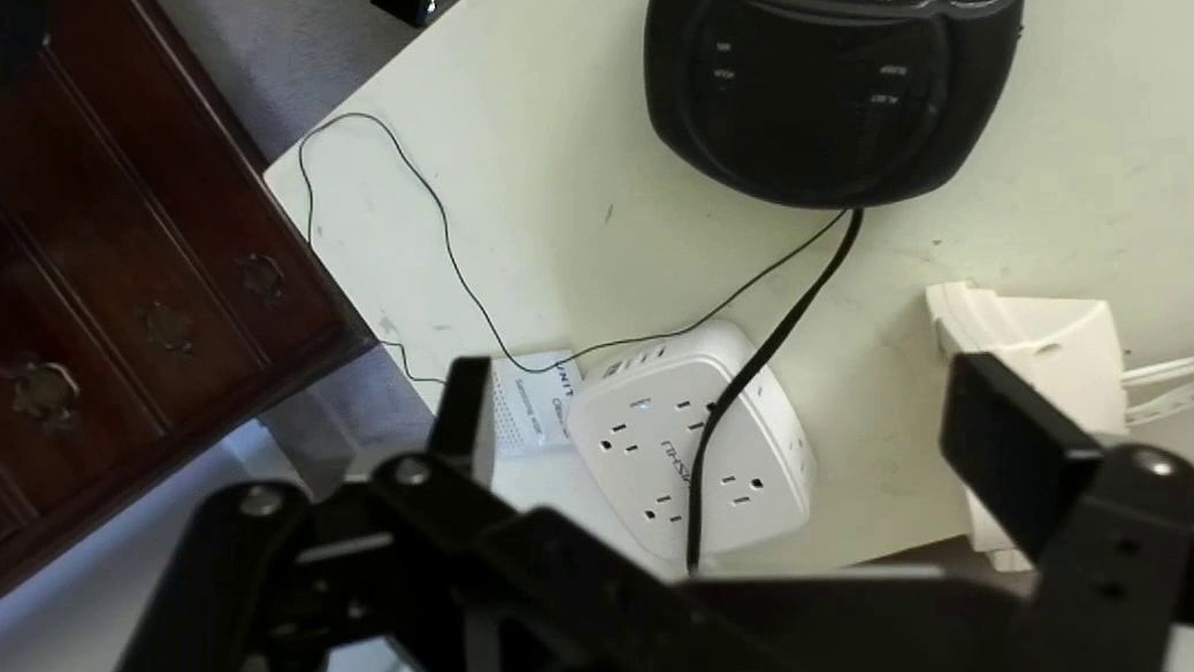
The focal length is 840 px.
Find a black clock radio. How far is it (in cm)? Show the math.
Location: (825, 78)
Edge pixels: (645, 42), (1006, 84)
Size in pixels = sqrt((1006 - 645)**2 + (84 - 42)**2) = 363 px
Actual size ~ 13.4 cm
Distance = focal length * actual size / size in pixels = 840 * 13.4 / 363 = 31.0 cm
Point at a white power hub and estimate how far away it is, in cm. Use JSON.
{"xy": [648, 449], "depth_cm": 41.9}
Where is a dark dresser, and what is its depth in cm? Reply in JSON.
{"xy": [112, 320], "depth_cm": 116.7}
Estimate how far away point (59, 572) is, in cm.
129.2
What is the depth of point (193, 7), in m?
1.333
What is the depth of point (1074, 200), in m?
0.343
